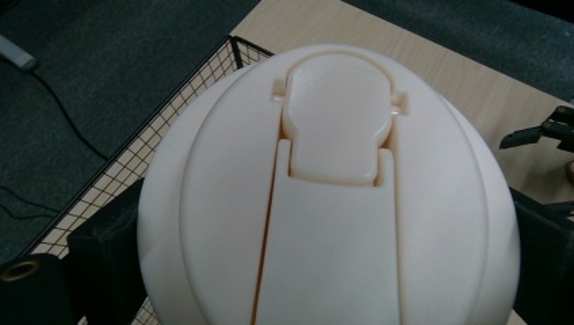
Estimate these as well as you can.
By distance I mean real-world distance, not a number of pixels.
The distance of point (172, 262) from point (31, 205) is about 52.4 inches.
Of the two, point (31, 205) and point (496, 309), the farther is point (31, 205).
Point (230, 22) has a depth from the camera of 52.7 inches.
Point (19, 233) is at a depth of 39.7 inches.
